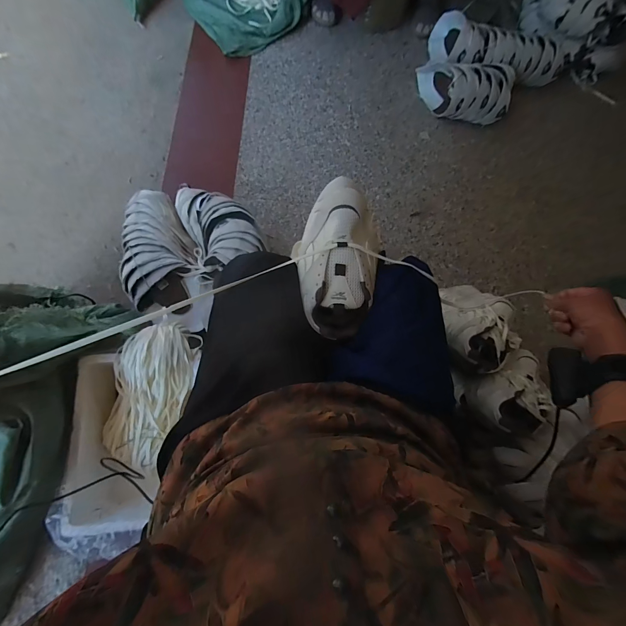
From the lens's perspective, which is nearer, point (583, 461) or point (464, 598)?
point (464, 598)

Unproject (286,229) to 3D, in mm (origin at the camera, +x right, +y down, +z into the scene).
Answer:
(-82, -257, 954)

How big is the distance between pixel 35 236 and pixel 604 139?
2000 mm

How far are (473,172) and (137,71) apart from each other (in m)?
1.246

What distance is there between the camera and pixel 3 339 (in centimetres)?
52.3

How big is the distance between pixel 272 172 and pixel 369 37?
2.448 ft

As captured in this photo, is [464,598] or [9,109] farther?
[9,109]

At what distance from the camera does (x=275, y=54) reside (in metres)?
1.129

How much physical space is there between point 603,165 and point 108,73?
1.783 m

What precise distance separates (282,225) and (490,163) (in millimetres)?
792

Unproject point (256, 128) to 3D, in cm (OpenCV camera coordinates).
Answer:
(-19.0, -62.1, 104.6)

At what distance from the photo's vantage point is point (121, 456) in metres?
0.693

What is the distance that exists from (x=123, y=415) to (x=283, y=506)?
611 millimetres

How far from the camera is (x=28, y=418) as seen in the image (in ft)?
1.834

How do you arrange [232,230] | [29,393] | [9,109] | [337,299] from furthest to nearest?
[9,109], [232,230], [29,393], [337,299]

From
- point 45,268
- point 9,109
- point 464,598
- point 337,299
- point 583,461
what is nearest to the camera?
point 464,598

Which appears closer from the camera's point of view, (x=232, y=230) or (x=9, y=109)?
(x=232, y=230)

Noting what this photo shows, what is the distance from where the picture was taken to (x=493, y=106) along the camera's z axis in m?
1.074

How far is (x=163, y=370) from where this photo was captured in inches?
25.79

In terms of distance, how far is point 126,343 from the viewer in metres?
0.655

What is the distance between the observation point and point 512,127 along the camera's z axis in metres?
1.187

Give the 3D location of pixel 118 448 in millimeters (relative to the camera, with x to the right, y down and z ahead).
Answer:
(-431, 300, 689)

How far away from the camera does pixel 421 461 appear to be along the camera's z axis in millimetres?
313
